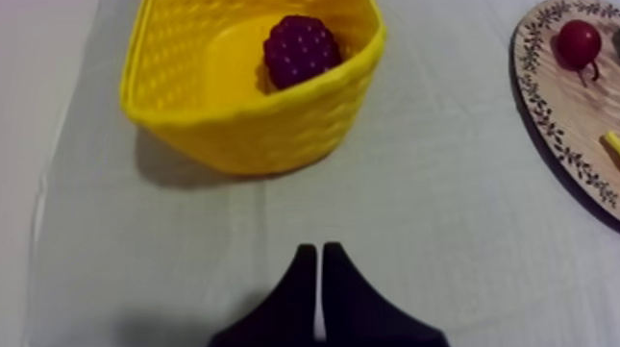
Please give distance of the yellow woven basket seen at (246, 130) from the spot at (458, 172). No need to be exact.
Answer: About 18 cm
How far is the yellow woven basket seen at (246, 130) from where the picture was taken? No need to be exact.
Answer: About 24 cm
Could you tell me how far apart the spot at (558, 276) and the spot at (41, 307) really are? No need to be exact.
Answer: About 49 cm
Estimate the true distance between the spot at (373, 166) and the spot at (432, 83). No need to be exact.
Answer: About 11 cm
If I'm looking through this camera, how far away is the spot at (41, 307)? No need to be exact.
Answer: About 30 cm
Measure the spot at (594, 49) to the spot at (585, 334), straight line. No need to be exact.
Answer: About 28 cm
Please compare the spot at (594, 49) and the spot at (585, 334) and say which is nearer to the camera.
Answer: The spot at (585, 334)
